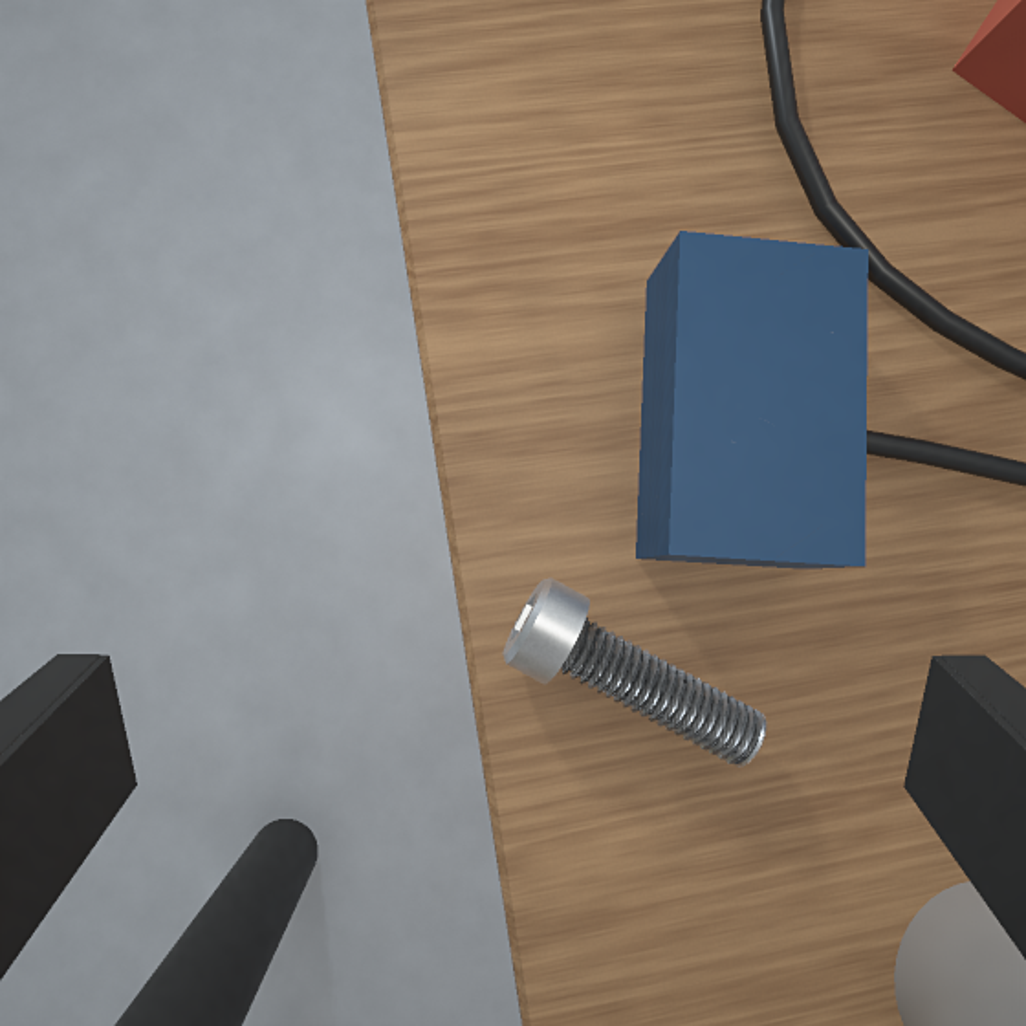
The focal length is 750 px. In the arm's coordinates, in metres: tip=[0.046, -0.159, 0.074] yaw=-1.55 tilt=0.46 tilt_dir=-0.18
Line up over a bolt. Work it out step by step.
Bolt: at (629, 675)
Where the gripper would land: (478, 648)
Gap right in the picture ≈ 0.037 m
Gap up in the picture ≈ -0.006 m
Picture right, in the arm's axes = (cos(yaw), sin(yaw)) = (cos(-1.55), sin(-1.55)) = (0.021, -1.000)
Picture up, in the arm's axes = (-sin(yaw), cos(yaw)) = (1.000, 0.021)
Move = gap right × picture right + gap up × picture up = 0.037 × (0.021, -1.000) + (-0.006) × (1.000, 0.021) = (-0.005, -0.037) m
Goal = tip + move = (0.046, -0.159) + (-0.005, -0.037) = (0.041, -0.196) m
Length of the move = √((-0.005)² + (-0.037)²) = 0.037 m
Lined up to begin with (within 0.02 m)? 0.037 ≥ 0.02, so no
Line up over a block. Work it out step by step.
Block: at (753, 403)
Where the gripper would land: (478, 648)
Gap right in the picture ≈ 0.065 m
Gap up in the picture ≈ 0.062 m
Picture right, in the arm's axes = (cos(yaw), sin(yaw)) = (cos(-1.55), sin(-1.55)) = (0.021, -1.000)
Picture up, in the arm's axes = (-sin(yaw), cos(yaw)) = (1.000, 0.021)
Move = gap right × picture right + gap up × picture up = 0.065 × (0.021, -1.000) + 0.062 × (1.000, 0.021) = (0.063, -0.064) m
Goal = tip + move = (0.046, -0.159) + (0.063, -0.064) = (0.109, -0.223) m
Length of the move = √(0.063² + (-0.064)²) = 0.090 m
Lined up to begin with (within 0.02 m)? 0.090 ≥ 0.02, so no
